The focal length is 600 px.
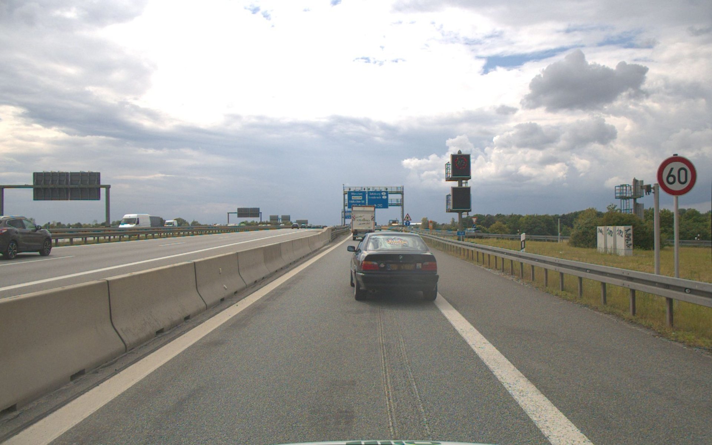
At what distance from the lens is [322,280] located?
16.5 metres

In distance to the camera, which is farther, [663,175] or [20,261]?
[20,261]

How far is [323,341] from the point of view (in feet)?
25.5

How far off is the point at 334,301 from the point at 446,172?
114 feet

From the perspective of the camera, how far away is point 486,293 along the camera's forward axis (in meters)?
13.6

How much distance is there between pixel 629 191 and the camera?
458 inches

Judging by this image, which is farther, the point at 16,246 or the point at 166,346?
the point at 16,246

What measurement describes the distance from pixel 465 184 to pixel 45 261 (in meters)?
28.8

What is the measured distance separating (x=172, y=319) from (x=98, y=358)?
2.52 meters

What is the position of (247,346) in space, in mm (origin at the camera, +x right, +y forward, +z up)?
(-1421, 7412, -1512)

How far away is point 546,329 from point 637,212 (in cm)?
5840

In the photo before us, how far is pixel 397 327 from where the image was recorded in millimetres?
9030

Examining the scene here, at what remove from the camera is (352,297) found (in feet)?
41.0

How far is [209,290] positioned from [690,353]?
7805 millimetres

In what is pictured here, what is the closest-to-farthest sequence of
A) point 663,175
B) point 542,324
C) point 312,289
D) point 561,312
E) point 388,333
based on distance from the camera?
point 388,333 < point 542,324 < point 561,312 < point 663,175 < point 312,289

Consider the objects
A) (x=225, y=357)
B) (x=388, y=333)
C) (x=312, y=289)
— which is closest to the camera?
(x=225, y=357)

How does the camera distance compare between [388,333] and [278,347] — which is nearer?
[278,347]

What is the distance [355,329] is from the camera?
28.8 feet

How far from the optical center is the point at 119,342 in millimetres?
6836

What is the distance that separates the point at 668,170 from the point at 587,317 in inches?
138

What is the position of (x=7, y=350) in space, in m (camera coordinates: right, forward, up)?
(-2.91, 4.91, -1.03)

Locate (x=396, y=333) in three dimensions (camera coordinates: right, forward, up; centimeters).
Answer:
(49, 845, -154)

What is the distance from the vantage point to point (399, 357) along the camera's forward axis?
22.9 ft
